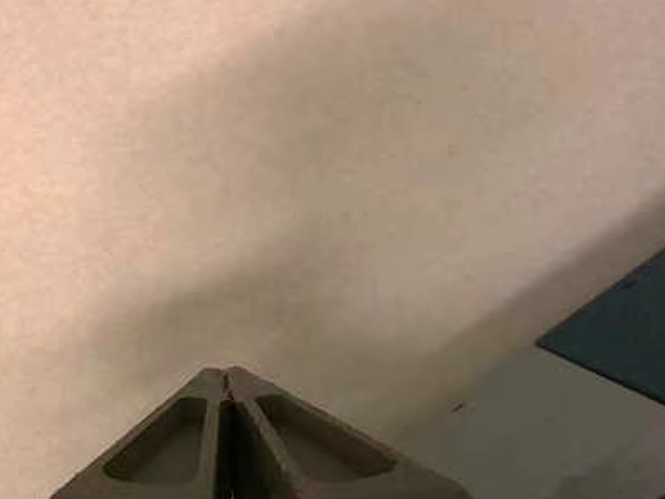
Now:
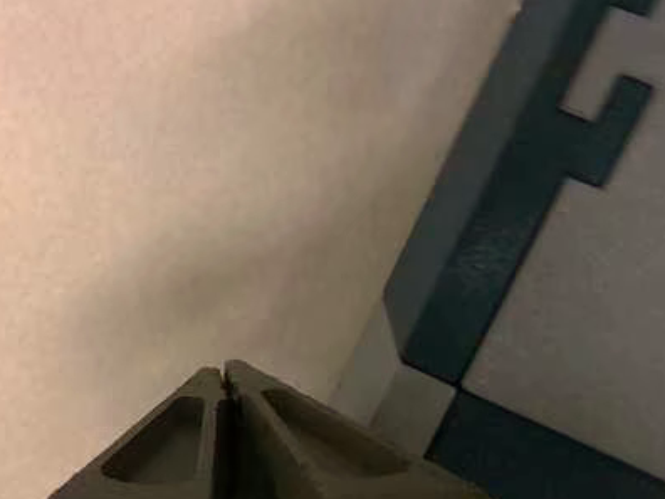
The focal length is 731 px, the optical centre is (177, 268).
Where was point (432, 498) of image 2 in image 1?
on the gripper
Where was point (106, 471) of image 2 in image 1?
on the gripper
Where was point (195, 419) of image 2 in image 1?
on the gripper
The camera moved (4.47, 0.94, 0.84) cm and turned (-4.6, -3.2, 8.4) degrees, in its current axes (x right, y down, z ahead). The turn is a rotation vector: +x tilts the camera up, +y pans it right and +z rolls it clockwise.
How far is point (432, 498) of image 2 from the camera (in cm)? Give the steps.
In image 1: it moves with the camera, so can't triangulate
Estimated depth: about 8.3 cm
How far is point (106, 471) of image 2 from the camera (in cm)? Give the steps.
In image 1: it moves with the camera, so can't triangulate
Estimated depth: about 9.3 cm
